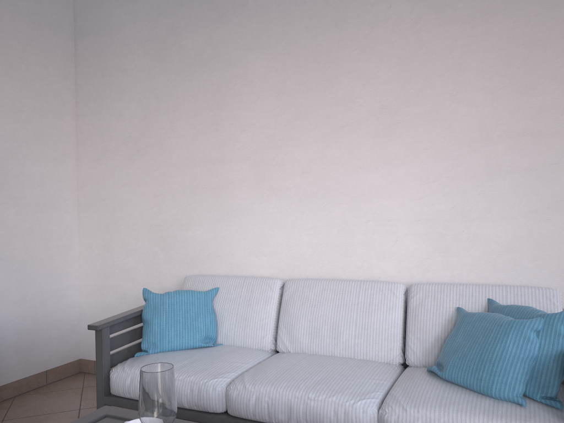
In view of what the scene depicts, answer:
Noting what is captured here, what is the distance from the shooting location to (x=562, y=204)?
227 centimetres

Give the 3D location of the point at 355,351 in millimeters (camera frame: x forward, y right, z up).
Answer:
(2360, 355, -675)

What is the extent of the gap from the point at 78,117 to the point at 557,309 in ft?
10.7

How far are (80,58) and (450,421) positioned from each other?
335 centimetres

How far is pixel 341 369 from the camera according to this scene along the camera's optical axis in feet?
7.12

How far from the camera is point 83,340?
3.57m

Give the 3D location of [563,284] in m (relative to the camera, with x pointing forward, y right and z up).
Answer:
(2.27, 1.31, -0.34)

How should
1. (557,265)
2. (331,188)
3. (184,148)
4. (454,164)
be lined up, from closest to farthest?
(557,265) → (454,164) → (331,188) → (184,148)

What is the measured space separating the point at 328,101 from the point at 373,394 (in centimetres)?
158

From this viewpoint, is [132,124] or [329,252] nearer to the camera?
[329,252]

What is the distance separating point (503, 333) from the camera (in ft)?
6.16

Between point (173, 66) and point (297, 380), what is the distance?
7.15 ft

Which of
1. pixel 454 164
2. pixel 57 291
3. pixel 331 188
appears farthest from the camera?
pixel 57 291

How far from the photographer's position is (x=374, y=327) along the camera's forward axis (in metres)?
2.36

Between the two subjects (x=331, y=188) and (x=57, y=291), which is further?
(x=57, y=291)

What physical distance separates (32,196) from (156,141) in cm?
90

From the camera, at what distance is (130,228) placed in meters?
3.38

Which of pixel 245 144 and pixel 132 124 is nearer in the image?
pixel 245 144

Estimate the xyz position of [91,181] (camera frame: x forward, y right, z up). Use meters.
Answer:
(3.54, -1.38, 0.22)

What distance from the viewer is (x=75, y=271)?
3564mm

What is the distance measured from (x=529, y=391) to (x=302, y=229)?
142cm

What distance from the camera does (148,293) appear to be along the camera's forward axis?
105 inches

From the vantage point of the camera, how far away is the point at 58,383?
11.0 feet
